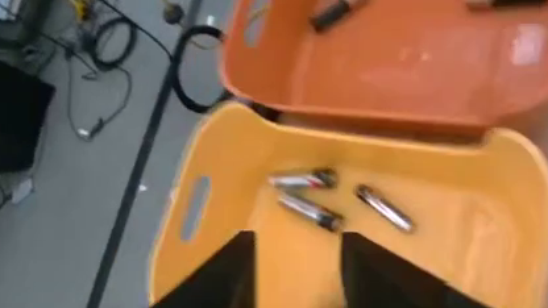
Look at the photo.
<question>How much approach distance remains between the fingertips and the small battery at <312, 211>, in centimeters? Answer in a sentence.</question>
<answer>Measured along the approach axis, the fingertips are short of the small battery at <312, 211> by 16.8 cm.</answer>
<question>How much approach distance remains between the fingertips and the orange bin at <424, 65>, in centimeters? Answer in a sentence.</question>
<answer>Measured along the approach axis, the fingertips are short of the orange bin at <424, 65> by 20.1 cm.</answer>
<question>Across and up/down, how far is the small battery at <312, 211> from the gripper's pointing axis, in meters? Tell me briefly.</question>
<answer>You'd move 0.019 m right and 0.066 m down.</answer>
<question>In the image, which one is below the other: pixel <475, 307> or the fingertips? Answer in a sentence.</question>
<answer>Pixel <475, 307> appears below the fingertips in the image.</answer>
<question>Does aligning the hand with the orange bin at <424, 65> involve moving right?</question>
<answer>yes</answer>
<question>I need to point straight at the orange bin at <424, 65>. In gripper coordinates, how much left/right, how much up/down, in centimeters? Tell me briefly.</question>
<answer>Move the gripper 9.5 cm right and 2.8 cm up.</answer>
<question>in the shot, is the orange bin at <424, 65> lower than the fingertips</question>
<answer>No.</answer>
